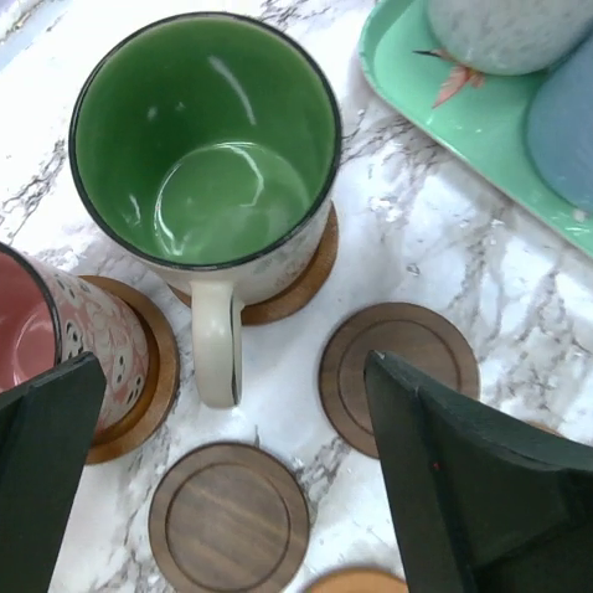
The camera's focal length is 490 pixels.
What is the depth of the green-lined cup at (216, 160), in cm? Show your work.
True size: about 16.0 cm
Edges: (138, 30), (304, 305)
Size in the image = sqrt((304 - 138)^2 + (305 - 30)^2) = 321 px
Distance = focal length * true size / size in the image = 490 * 16.0 / 321 = 24.4 cm
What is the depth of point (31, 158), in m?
0.312
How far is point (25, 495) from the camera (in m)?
0.099
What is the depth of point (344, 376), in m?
0.276
